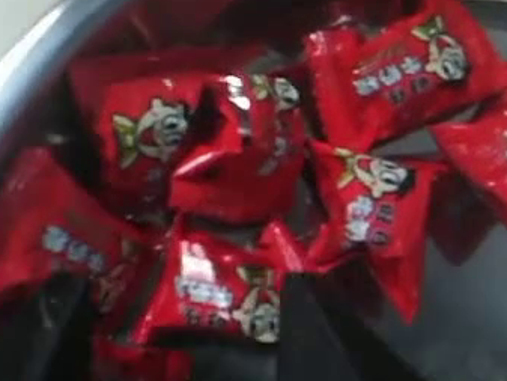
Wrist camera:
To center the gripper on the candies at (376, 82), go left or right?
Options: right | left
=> right
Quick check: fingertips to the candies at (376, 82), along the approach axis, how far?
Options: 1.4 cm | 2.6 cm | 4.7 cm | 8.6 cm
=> 4.7 cm
